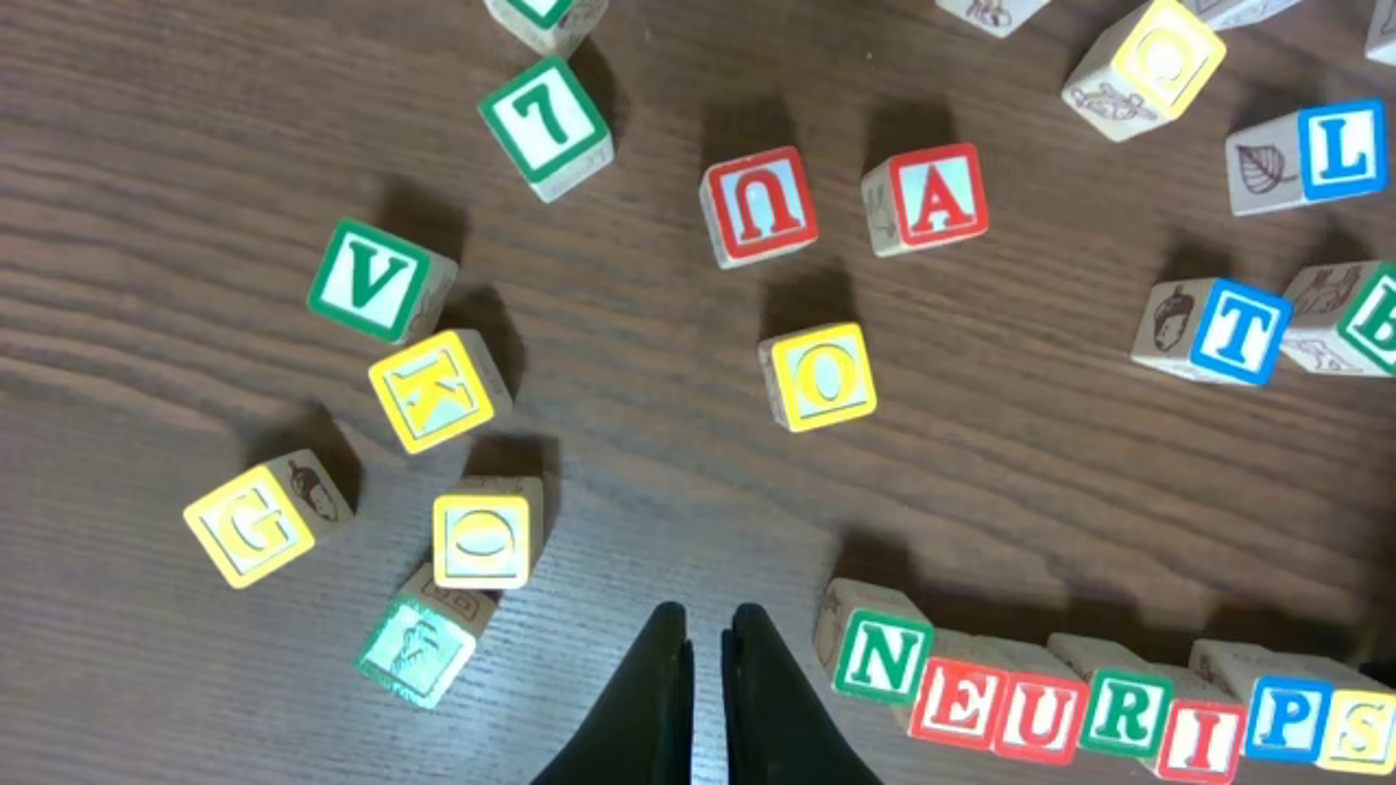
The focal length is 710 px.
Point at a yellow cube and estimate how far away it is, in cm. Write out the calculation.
Pixel: (816, 367)
Endpoints: (769, 389), (869, 365)
Apparent size = √((869 − 769)² + (389 − 365)²) = 103 px
Physical size ≈ 3.3 cm
Depth = focal length × physical size / apparent size = 710 × 3.3 / 103 = 22.7 cm
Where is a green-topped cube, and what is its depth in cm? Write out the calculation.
Pixel: (539, 112)
Endpoints: (511, 156), (590, 102)
Apparent size = √((590 − 511)² + (156 − 102)²) = 96 px
Physical size ≈ 2.9 cm
Depth = focal length × physical size / apparent size = 710 × 2.9 / 96 = 21.4 cm
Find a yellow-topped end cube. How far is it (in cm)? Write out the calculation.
Pixel: (487, 515)
Endpoints: (489, 478), (489, 587)
Apparent size = 587 − 478 = 109 px
Physical size ≈ 3.5 cm
Depth = focal length × physical size / apparent size = 710 × 3.5 / 109 = 22.8 cm
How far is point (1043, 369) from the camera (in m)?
0.26
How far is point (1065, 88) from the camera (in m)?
0.25
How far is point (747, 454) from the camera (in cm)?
25.8
